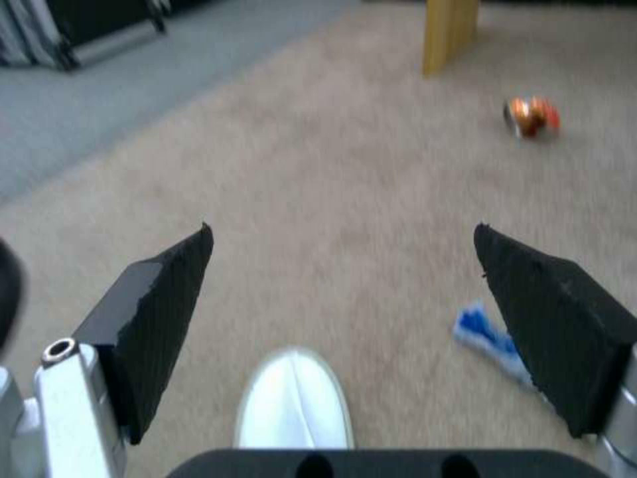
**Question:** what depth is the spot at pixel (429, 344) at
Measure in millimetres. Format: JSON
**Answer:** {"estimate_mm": 346}

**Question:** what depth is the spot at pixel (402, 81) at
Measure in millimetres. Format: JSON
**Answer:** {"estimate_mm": 816}

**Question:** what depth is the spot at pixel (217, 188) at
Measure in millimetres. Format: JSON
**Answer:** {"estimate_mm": 598}

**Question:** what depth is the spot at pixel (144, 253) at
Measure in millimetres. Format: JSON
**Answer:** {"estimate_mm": 504}

